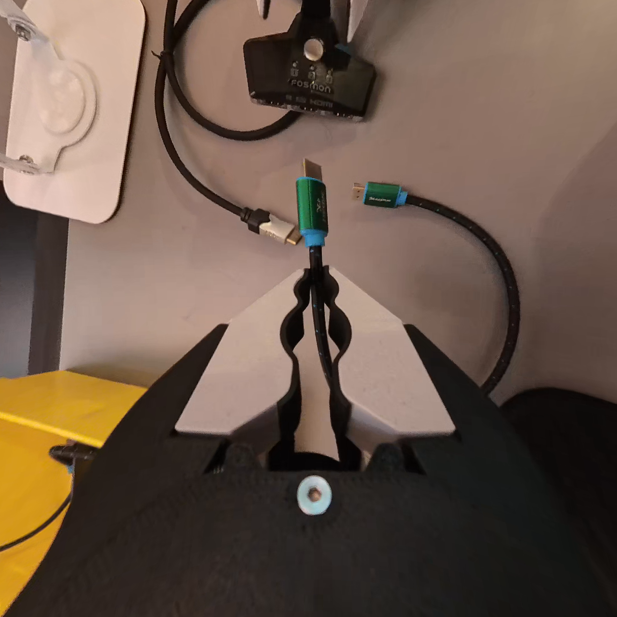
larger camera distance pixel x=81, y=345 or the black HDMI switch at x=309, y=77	pixel x=81, y=345
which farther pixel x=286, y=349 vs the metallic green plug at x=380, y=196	the metallic green plug at x=380, y=196
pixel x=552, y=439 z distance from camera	0.196 m
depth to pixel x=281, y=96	0.203 m
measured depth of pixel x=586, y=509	0.191 m
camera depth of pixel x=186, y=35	0.262 m
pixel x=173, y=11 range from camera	0.248 m
